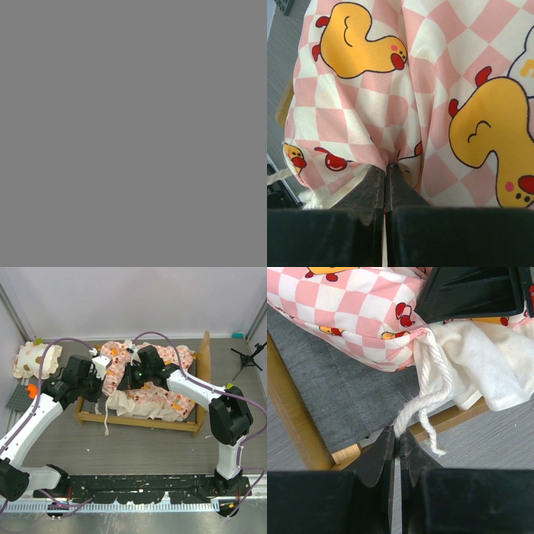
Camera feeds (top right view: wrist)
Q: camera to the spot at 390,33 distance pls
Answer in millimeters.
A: about 120 millimeters
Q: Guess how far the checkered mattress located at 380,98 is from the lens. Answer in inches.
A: about 4.7 inches
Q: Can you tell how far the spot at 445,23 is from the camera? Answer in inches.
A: about 4.7 inches
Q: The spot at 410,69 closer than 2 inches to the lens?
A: nope
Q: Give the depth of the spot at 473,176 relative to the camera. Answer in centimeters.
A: about 11.5 centimeters
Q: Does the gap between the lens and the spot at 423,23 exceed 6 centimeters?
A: yep
